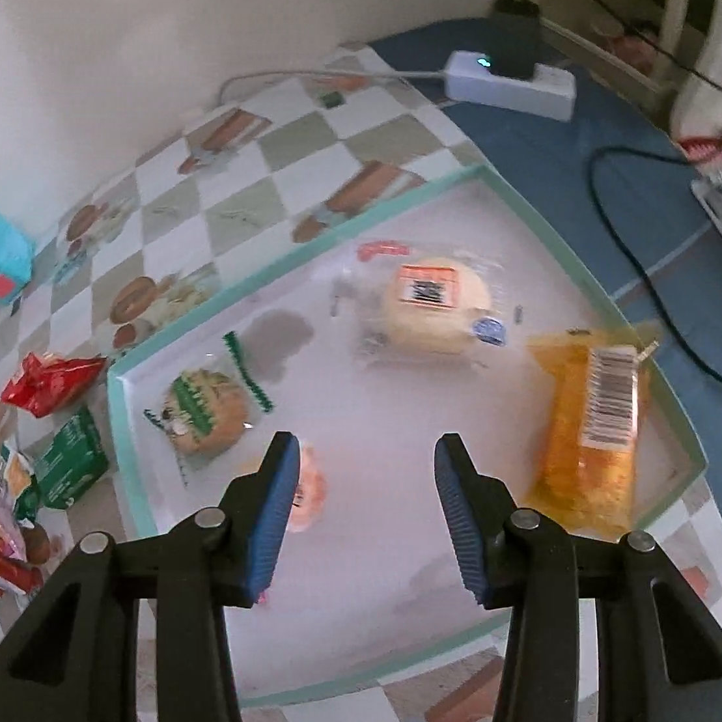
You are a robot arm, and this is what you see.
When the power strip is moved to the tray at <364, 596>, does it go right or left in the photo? left
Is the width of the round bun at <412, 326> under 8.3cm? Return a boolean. True
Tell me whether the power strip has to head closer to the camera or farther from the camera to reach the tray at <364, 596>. closer
